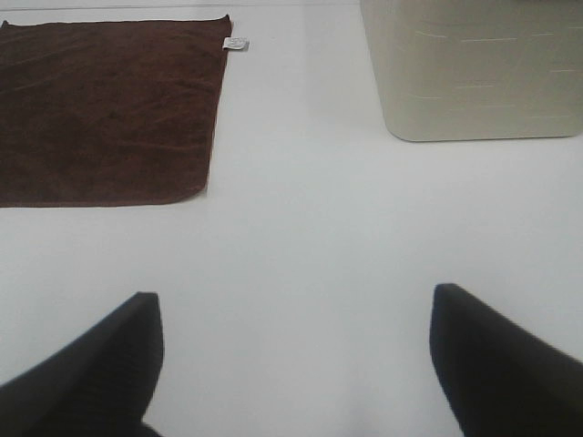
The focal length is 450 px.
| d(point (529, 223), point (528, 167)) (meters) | 0.073 |
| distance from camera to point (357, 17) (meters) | 0.633 |
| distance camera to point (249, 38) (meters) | 0.604 |
